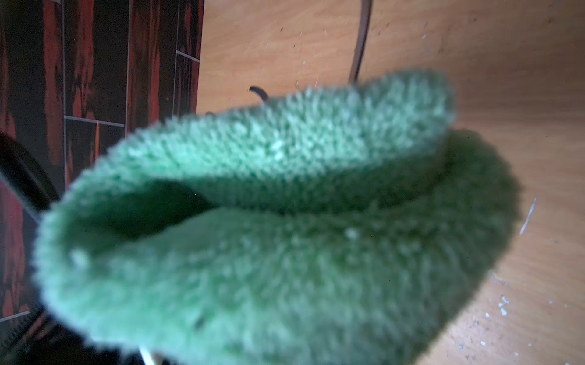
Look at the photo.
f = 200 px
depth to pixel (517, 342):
7.1 in.
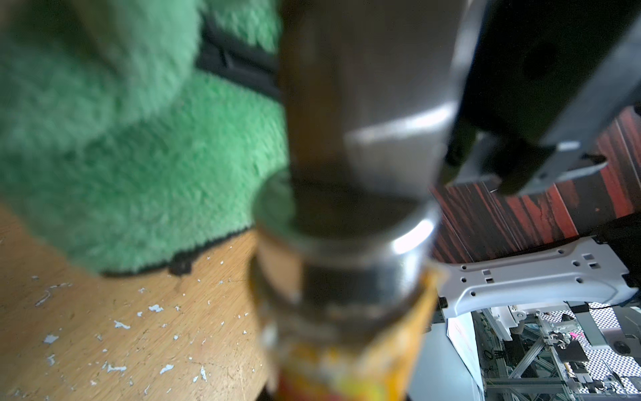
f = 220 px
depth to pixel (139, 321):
7.8 in.
